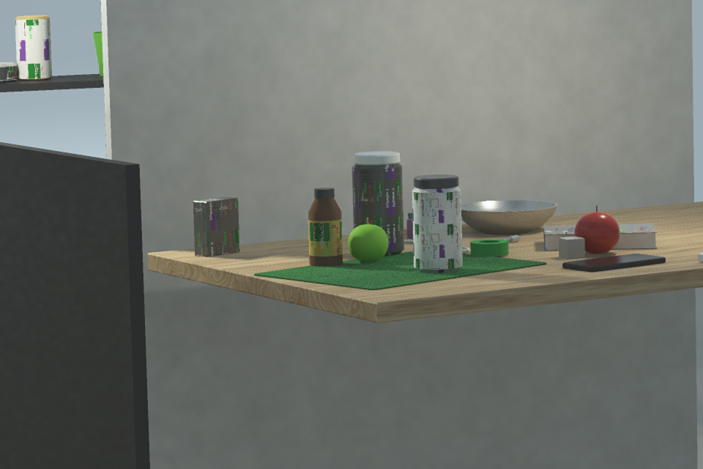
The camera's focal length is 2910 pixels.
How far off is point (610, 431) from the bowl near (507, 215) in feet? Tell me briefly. ~2.2 ft
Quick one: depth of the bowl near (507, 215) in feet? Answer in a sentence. I'd estimate 15.1 ft.
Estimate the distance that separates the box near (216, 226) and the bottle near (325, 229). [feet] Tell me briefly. Roughly 0.8 ft in a straight line.
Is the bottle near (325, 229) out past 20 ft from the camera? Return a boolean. False
